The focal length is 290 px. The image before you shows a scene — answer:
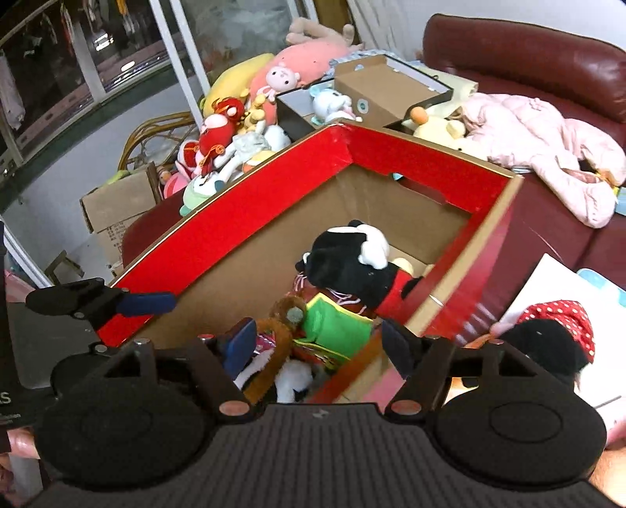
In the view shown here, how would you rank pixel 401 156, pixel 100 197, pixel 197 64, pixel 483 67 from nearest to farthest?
pixel 401 156, pixel 483 67, pixel 100 197, pixel 197 64

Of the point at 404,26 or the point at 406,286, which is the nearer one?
the point at 406,286

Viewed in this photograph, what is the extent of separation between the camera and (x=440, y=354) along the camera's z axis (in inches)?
3.17

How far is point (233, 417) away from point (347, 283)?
0.333 metres

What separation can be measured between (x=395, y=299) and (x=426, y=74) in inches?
31.93

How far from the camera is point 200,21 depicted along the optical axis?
1.050m

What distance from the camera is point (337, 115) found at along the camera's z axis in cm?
76.7

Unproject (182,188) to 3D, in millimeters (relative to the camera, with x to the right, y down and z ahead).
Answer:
(-503, -235, 962)

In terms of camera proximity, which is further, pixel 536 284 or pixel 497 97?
pixel 497 97

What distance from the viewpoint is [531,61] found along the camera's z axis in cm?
65.7

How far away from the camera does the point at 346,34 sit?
1122 millimetres

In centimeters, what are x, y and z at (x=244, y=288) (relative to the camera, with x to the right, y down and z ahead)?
(-11.2, 5.3, 41.5)

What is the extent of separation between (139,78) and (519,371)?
279.1 cm

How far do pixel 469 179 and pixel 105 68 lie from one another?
2725 millimetres

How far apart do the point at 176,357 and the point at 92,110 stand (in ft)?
9.115

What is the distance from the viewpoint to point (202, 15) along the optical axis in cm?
104.0

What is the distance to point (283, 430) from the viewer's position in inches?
1.96

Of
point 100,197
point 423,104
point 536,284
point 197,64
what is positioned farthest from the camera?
point 197,64

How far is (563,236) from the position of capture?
0.478m

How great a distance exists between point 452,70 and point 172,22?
132.9 centimetres

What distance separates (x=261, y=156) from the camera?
72.4 cm

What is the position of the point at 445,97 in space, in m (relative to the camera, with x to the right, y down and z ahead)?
(0.371, -0.465, 0.729)

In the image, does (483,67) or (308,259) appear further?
(483,67)
